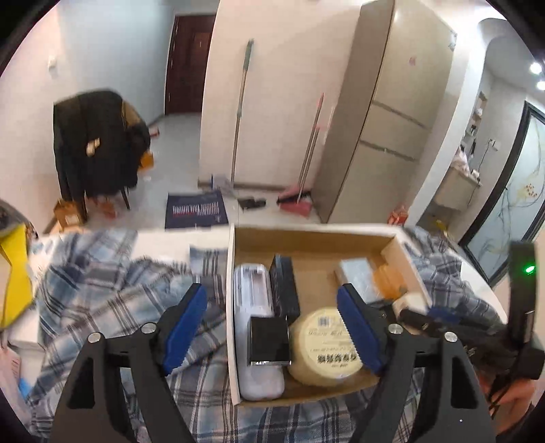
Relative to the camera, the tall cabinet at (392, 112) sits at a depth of 892 millimetres.
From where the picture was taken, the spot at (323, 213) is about 1508 millimetres away.
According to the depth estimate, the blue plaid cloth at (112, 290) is 164 millimetres from the camera.
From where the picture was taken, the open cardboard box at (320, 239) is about 261 millimetres away.
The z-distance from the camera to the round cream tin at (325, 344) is 144 millimetres.
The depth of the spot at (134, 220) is 1222 millimetres.
